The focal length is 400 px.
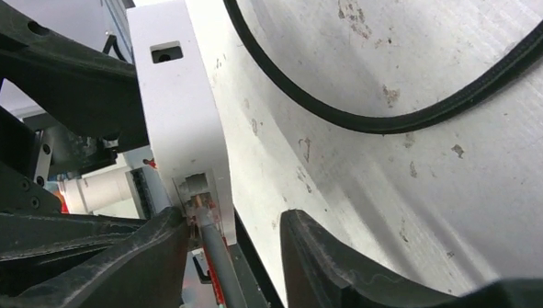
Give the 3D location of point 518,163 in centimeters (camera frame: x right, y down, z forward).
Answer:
(7.0, 0.3, 11.9)

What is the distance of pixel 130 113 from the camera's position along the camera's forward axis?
20.4 centimetres

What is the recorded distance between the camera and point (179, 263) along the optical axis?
0.120 meters

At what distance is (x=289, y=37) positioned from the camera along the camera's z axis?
0.667 ft

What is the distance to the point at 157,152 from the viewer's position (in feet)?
0.388

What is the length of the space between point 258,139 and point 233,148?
52 mm

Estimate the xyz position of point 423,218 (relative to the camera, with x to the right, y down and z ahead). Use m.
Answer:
(0.058, 0.025, 0.157)

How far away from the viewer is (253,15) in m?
0.230

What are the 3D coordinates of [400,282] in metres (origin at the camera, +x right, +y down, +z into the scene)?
(0.025, 0.025, 0.079)

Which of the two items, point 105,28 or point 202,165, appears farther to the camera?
point 105,28

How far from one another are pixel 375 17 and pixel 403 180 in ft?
0.208

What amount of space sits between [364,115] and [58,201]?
154 millimetres

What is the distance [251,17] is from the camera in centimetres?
23.4

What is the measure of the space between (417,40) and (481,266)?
7.9 cm

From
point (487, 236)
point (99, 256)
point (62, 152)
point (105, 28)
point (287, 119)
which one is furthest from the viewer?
point (105, 28)

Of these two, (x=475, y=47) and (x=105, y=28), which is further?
(x=105, y=28)

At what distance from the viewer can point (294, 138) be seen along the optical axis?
0.228 meters

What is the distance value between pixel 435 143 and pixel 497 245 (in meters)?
0.038

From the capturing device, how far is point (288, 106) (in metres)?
0.223

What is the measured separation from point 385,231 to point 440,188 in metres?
0.042

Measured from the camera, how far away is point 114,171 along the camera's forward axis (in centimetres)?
87.6

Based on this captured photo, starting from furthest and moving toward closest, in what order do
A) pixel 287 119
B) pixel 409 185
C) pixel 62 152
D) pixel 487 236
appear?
pixel 62 152
pixel 287 119
pixel 409 185
pixel 487 236
